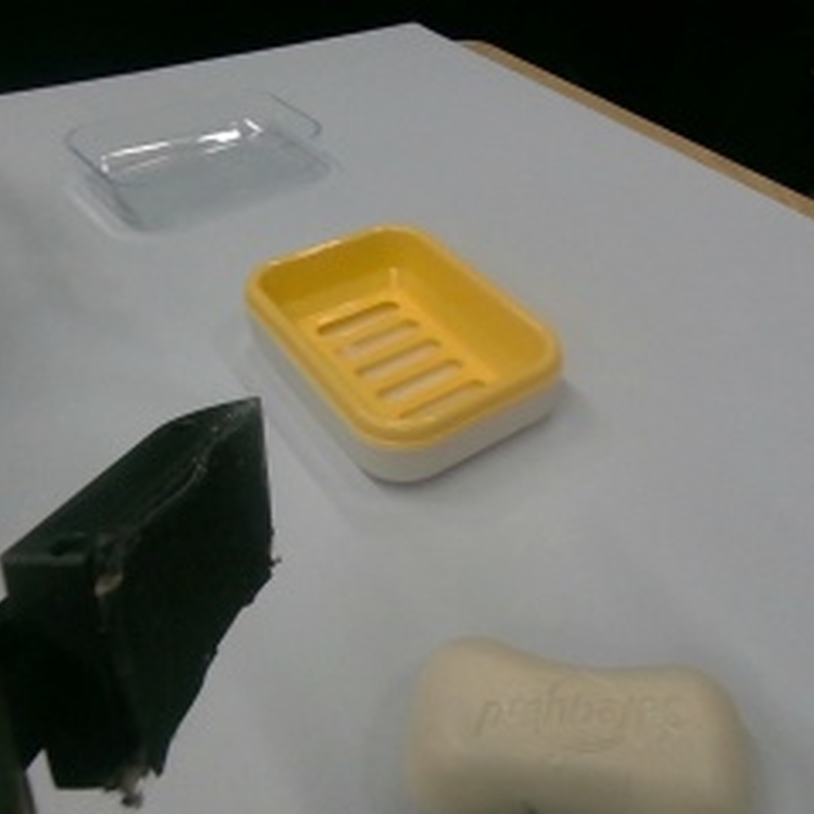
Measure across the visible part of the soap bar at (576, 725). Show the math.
Real span ≈ 8.8 cm
Edge pixels: (412, 725), (741, 725)
Span in pixels = 741 - 412 = 329 px
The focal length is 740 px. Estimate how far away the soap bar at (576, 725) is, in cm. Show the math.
Distance from the camera = focal length * real span / span in pixels = 740 * 8.8 / 329 = 19.8 cm
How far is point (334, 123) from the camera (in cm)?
53.2
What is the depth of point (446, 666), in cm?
20.6
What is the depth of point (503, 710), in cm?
19.3
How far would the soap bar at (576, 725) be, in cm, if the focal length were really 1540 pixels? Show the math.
Distance from the camera = focal length * real span / span in pixels = 1540 * 8.8 / 329 = 41.2 cm
